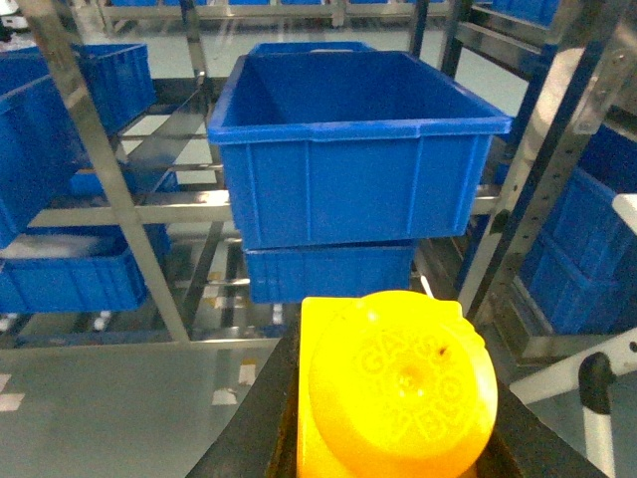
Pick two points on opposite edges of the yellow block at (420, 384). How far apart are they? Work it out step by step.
Real size ≈ 3.4 cm
Edges: (299, 384), (496, 384)
Size in the image = 496 - 299 = 197 px
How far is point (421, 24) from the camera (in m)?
1.167
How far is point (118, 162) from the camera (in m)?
0.619
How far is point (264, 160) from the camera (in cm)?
46.9
